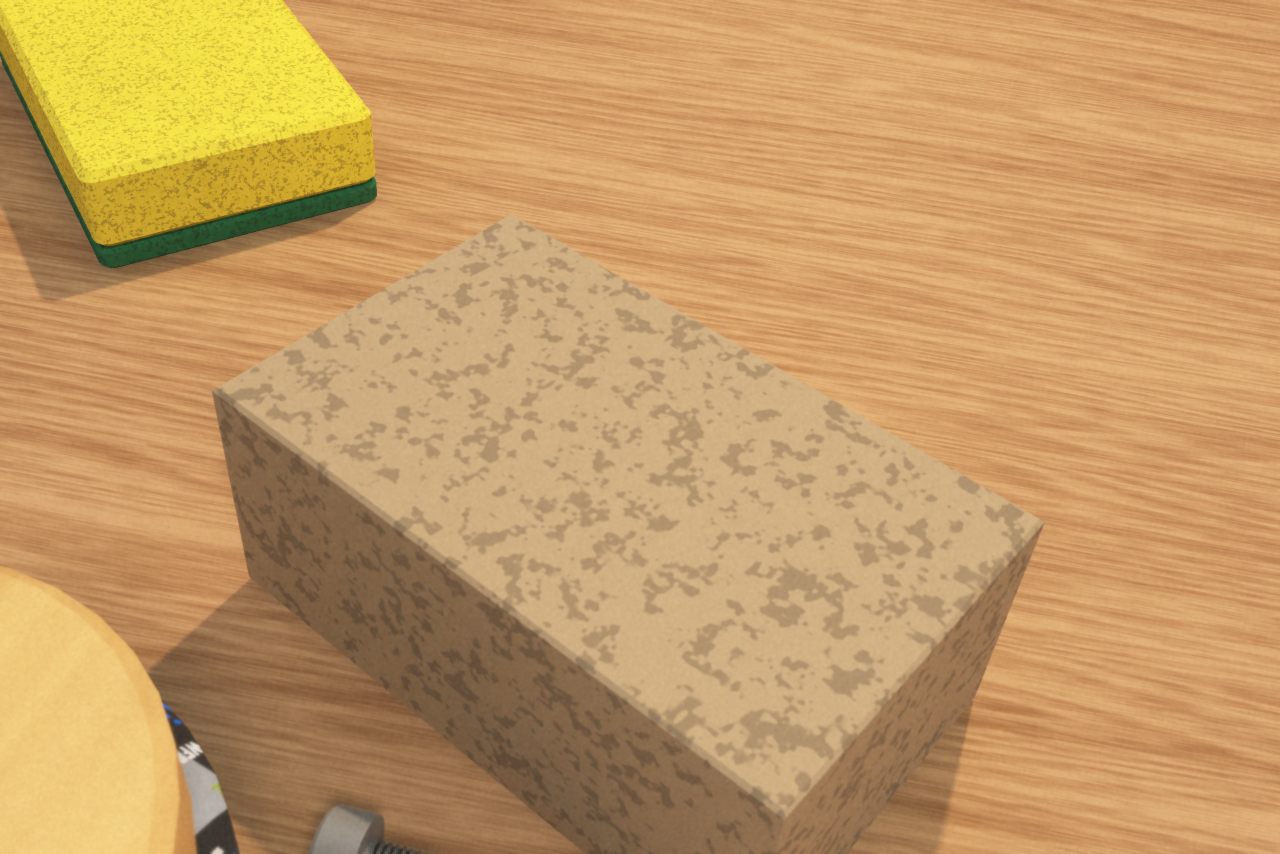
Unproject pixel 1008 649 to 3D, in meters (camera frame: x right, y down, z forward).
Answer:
(0.074, 0.045, 0.277)

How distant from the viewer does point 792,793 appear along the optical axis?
19.1 cm

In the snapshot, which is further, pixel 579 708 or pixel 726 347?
pixel 726 347

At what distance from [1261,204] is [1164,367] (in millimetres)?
90

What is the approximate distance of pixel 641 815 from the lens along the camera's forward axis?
0.711 feet

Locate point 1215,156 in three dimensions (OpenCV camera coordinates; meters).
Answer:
(0.174, -0.082, 0.418)

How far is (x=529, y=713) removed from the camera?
8.84 inches

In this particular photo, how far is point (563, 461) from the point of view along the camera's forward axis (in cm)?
23.4

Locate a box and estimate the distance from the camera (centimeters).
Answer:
(619, 552), 22.0 centimeters

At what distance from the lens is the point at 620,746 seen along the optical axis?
20.9cm

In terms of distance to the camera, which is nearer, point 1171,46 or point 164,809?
point 164,809

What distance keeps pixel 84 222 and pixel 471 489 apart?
0.176 metres

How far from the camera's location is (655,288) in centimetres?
35.4

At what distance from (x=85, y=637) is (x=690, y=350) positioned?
5.22 inches

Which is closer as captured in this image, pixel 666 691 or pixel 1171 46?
pixel 666 691

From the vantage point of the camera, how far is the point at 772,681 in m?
0.204

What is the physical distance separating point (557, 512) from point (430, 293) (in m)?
0.061

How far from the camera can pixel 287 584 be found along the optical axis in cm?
26.5
